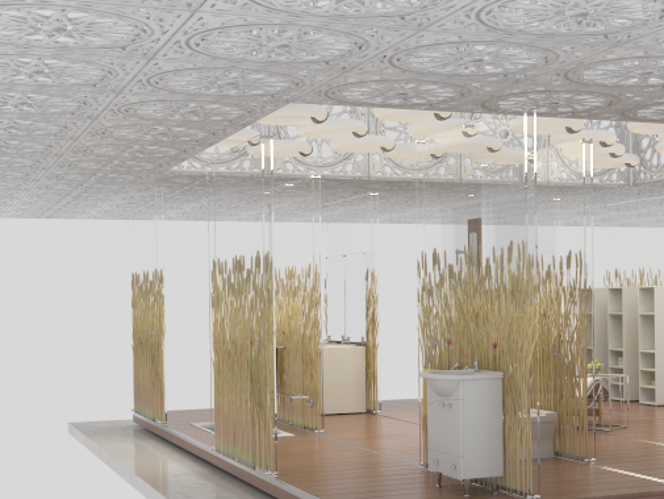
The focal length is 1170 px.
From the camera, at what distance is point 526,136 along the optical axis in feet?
24.9

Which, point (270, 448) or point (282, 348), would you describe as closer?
point (270, 448)

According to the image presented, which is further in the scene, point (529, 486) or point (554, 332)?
point (554, 332)

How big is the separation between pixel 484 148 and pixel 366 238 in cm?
580

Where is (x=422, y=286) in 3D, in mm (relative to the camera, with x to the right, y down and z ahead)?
(714, 291, 9148)

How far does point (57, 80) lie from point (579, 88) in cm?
353

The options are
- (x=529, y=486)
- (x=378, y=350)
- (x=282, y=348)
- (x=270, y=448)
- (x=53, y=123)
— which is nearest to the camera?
(x=529, y=486)

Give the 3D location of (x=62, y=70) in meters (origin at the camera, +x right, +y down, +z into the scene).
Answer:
(-1.68, -1.11, 7.51)

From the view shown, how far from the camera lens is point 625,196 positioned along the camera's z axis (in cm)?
1666

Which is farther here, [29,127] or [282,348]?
[282,348]

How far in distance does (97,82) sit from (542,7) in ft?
10.7

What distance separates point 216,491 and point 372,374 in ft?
15.2

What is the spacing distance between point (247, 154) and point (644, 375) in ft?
23.6

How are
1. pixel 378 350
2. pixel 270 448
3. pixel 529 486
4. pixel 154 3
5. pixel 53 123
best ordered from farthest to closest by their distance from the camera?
pixel 378 350 → pixel 53 123 → pixel 270 448 → pixel 529 486 → pixel 154 3

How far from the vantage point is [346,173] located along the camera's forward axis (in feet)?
45.9

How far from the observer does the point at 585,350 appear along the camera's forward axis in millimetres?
9183

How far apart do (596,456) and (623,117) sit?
282 cm

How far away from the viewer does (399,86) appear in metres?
8.09

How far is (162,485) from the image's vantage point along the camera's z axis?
380 inches

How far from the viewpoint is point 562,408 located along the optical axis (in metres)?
9.51

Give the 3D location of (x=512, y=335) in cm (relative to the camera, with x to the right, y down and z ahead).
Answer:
(120, 57, 772)

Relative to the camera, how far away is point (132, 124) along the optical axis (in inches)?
381

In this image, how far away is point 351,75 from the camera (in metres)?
7.66
